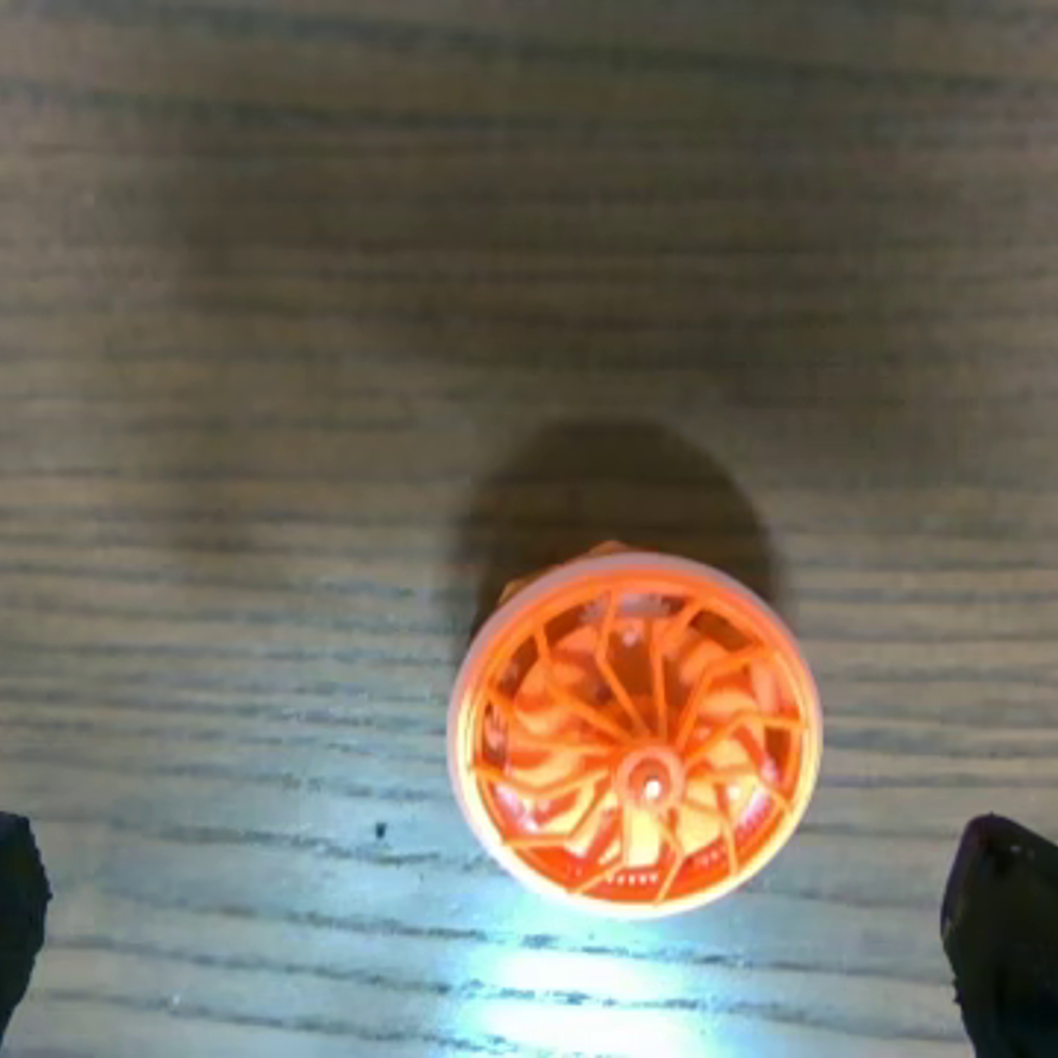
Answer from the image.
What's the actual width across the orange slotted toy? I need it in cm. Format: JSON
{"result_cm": 5.1}

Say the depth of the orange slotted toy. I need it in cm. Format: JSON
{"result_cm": 12.5}

